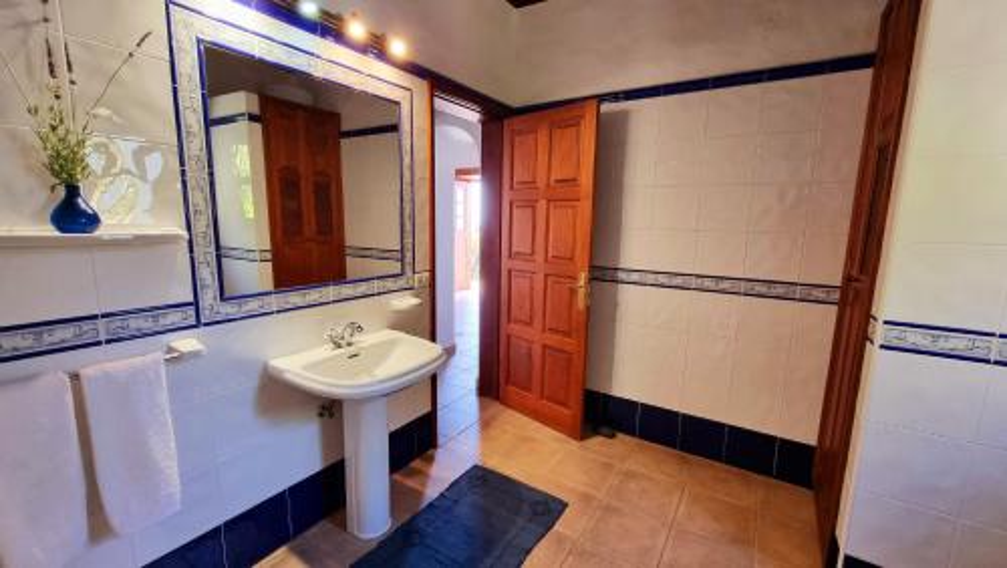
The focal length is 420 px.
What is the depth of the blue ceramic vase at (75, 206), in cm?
108.5
